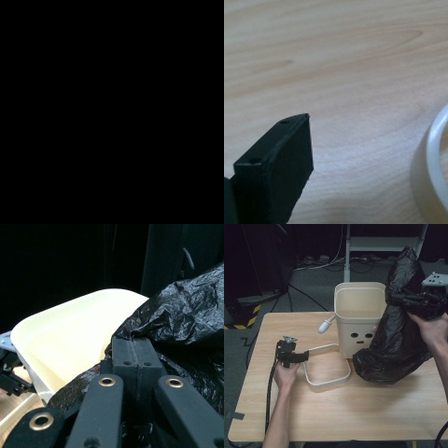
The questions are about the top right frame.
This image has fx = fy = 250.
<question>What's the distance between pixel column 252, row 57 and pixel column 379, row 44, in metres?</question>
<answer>Around 0.090 m, point to point.</answer>
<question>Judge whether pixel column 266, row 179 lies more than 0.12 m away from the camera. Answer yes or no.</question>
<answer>No</answer>
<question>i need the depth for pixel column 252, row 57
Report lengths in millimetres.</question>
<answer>Depth: 186 mm.</answer>
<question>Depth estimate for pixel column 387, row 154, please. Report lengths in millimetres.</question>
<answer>Looks like 141 mm.</answer>
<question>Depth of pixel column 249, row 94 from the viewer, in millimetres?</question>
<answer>About 170 mm from the camera.</answer>
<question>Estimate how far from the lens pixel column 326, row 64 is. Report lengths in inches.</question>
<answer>Maybe 7.0 in.</answer>
